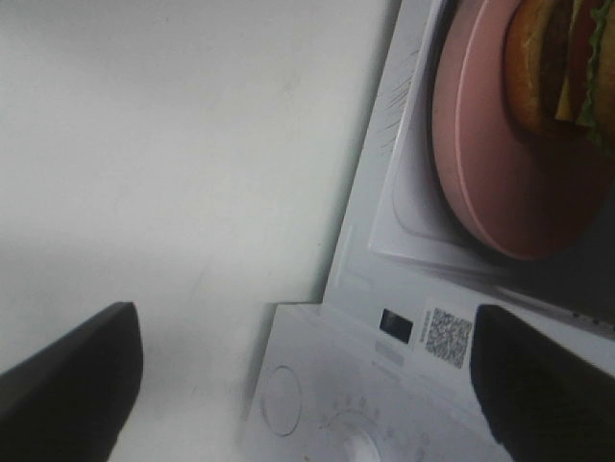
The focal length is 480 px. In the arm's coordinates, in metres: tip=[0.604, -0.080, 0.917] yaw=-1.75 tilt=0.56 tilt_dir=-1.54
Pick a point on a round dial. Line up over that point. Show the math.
Round dial: at (281, 400)
Spot straight below the gripper: (138, 203)
Error right in the image ≈ 0.062 m
Error up in the image ≈ -0.116 m
Image right, in the arm's axes = (cos(yaw), sin(yaw)) = (cos(-1.75), sin(-1.75)) = (-0.178, -0.984)
Image up, in the arm's axes = (-sin(yaw), cos(yaw)) = (0.984, -0.178)
Move = error right × image right + error up × image up = 0.062 × (-0.178, -0.984) + (-0.116) × (0.984, -0.178) = (-0.125, -0.040) m
Goal = tip + move = (0.604, -0.080) + (-0.125, -0.040) = (0.479, -0.120) m
Length of the move = √((-0.125)² + (-0.040)²) = 0.131 m
Lined up before the move (within 0.02 m)? 0.131 ≥ 0.02, so no
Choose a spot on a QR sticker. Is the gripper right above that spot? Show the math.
QR sticker: at (447, 336)
Spot straight below the gripper: (138, 203)
Error right in the image ≈ 0.090 m
Error up in the image ≈ -0.040 m
Image right, in the arm's axes = (cos(yaw), sin(yaw)) = (cos(-1.75), sin(-1.75)) = (-0.178, -0.984)
Image up, in the arm's axes = (-sin(yaw), cos(yaw)) = (0.984, -0.178)
Move = error right × image right + error up × image up = 0.090 × (-0.178, -0.984) + (-0.040) × (0.984, -0.178) = (-0.055, -0.081) m
Goal = tip + move = (0.604, -0.080) + (-0.055, -0.081) = (0.549, -0.161) m
Length of the move = √((-0.055)² + (-0.081)²) = 0.098 m
Lined up (within 0.02 m)? 0.098 ≥ 0.02, so no
